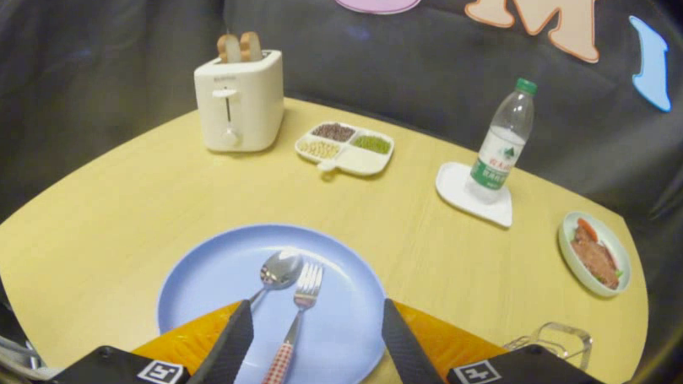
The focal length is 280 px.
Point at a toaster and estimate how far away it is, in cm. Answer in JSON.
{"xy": [240, 101], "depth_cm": 37.9}
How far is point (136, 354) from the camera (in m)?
0.069
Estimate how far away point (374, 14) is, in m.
0.499
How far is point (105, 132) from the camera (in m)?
0.592
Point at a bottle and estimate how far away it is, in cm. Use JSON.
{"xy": [501, 144], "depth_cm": 33.5}
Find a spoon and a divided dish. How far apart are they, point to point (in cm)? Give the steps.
Spoon: at (277, 273), depth ≈ 26.6 cm
Divided dish: at (344, 148), depth ≈ 46.6 cm
Offset across the image ≈ 19.9 cm
Depth offset = 46.6 - 26.6 = 20.0 cm
Distance = √(offset across the image² + depth offset²) = √(19.9² + 20.0²) = 28.2 cm
